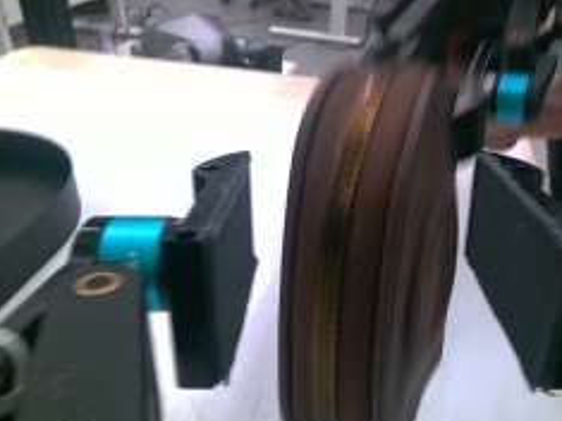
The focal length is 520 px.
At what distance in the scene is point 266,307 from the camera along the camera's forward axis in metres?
0.275

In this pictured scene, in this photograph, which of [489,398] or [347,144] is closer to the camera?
[347,144]

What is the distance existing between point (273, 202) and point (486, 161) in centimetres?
25.3

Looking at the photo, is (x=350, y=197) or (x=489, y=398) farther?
(x=489, y=398)

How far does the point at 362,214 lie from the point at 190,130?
35.1cm

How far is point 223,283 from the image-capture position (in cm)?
8.8

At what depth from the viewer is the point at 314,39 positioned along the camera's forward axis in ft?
9.427

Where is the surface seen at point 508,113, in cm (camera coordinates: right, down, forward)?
(8.1, -3.5, 17.9)

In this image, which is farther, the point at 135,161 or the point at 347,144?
the point at 135,161

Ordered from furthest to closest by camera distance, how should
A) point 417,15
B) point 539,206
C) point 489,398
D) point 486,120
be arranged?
point 489,398 > point 417,15 > point 486,120 > point 539,206

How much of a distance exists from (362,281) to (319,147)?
31mm

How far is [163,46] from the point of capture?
6.633ft

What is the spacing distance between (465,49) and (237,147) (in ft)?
0.760

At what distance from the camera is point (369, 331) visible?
4.41 inches

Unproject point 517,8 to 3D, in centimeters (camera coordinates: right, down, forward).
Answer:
(9.2, -7.9, 19.3)

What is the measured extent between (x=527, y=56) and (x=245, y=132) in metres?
0.279

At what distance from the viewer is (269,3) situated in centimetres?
341.9

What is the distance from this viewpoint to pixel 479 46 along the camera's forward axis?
0.209 metres

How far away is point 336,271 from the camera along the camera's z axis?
0.369ft

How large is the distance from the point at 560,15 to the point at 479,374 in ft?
0.525

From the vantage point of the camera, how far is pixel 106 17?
2771 mm

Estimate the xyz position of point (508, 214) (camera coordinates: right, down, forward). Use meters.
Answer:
(0.041, 0.001, 0.091)

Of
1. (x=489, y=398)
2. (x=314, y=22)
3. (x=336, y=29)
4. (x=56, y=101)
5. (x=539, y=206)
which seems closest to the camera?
(x=539, y=206)
